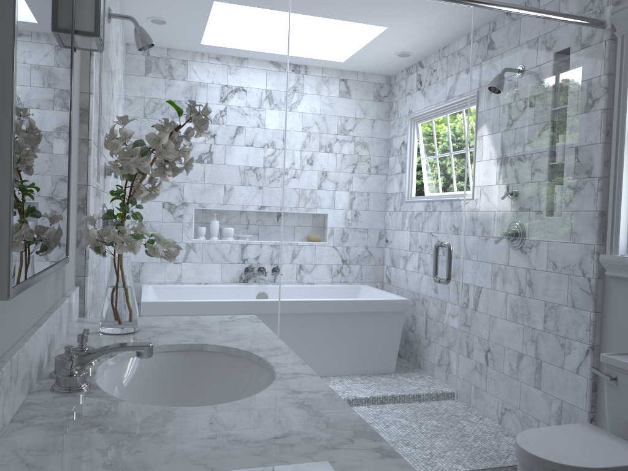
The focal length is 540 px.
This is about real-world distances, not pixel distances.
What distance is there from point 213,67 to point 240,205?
1952 millimetres

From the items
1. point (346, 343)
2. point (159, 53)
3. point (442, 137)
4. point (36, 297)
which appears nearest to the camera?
point (36, 297)

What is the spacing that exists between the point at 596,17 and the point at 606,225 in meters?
1.02

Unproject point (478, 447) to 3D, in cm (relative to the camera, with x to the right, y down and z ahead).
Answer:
(136, 176, 452)

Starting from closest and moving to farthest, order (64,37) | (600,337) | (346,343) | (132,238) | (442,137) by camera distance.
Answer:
(64,37) → (132,238) → (600,337) → (346,343) → (442,137)

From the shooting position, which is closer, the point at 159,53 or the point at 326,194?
the point at 326,194

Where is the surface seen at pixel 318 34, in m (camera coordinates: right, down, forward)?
(0.06, -2.63, 7.11)

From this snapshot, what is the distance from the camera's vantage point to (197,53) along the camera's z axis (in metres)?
6.97

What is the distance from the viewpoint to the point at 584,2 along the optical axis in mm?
2720

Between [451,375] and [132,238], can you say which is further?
[451,375]

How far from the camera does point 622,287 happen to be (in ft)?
8.21

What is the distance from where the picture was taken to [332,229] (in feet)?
20.8

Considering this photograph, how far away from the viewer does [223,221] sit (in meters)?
6.32

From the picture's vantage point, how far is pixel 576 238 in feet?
17.2

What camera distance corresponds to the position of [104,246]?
1.69 meters

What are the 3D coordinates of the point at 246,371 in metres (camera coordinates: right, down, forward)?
(-0.18, 0.37, 1.47)

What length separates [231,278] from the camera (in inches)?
236

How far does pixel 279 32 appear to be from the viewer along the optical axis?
703 centimetres

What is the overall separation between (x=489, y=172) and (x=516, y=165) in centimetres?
28

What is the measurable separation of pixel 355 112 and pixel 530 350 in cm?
364

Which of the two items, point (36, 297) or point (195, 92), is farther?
point (195, 92)

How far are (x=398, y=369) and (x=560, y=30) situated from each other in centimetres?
425

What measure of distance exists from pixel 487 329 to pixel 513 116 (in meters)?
2.40
